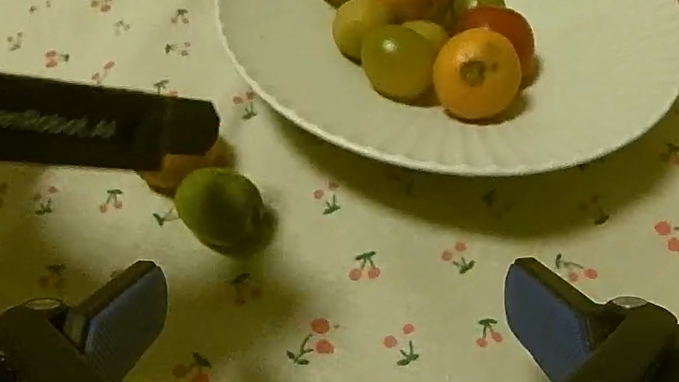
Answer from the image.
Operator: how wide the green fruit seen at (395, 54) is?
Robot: approx. 2.9 cm
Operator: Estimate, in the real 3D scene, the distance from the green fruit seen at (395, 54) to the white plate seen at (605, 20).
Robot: approx. 11.1 cm
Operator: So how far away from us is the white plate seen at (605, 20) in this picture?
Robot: approx. 28.5 cm
